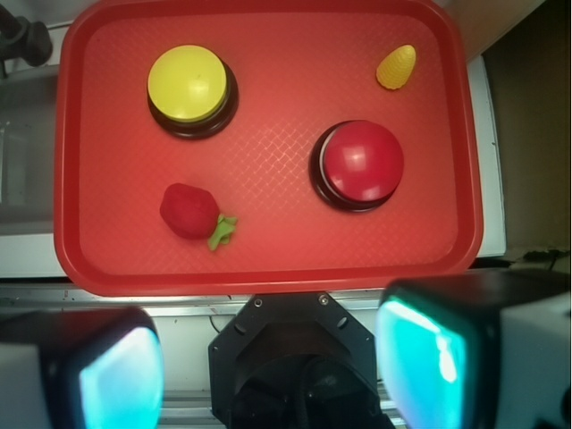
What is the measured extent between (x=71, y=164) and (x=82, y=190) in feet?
0.086

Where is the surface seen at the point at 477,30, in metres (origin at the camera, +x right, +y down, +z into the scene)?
(0.203, -0.186, 0.265)

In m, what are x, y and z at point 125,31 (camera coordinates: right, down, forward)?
(-0.150, -0.192, 0.287)

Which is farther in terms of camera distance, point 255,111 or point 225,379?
point 255,111

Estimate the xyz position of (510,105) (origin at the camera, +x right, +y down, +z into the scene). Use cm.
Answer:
(24.9, -11.9, 28.4)

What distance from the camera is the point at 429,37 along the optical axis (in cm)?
30.0

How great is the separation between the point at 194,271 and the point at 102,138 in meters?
0.158

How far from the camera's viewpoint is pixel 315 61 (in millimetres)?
292

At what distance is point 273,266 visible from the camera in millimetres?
281

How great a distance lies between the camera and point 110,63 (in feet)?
0.932

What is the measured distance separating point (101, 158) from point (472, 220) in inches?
14.30

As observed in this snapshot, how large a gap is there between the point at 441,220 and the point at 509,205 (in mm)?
82

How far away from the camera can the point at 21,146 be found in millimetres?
280

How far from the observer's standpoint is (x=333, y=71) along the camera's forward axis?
0.292 metres

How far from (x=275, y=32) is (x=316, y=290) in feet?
0.851

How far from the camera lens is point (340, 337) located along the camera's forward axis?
26.2 centimetres

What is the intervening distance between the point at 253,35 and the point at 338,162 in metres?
0.163

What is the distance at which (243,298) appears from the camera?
279 millimetres

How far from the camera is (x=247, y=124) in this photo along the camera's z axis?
0.286m

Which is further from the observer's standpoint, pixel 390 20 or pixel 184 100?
pixel 390 20
